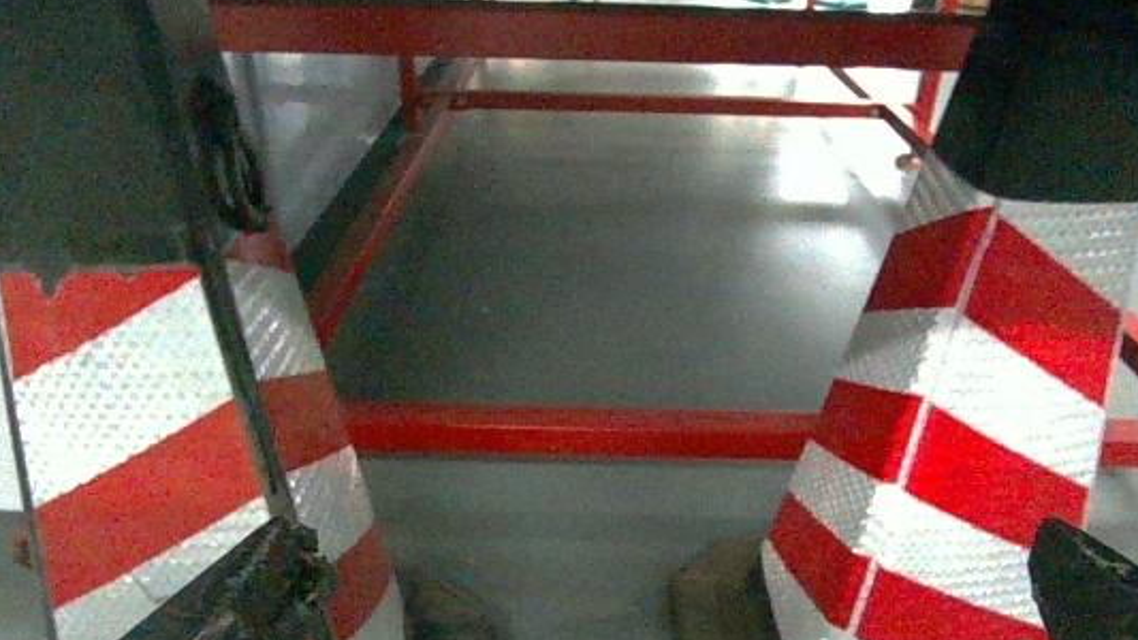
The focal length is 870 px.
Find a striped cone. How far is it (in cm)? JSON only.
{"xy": [963, 417], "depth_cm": 56.4}
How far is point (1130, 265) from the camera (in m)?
0.528
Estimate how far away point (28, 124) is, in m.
0.388
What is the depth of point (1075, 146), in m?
0.496
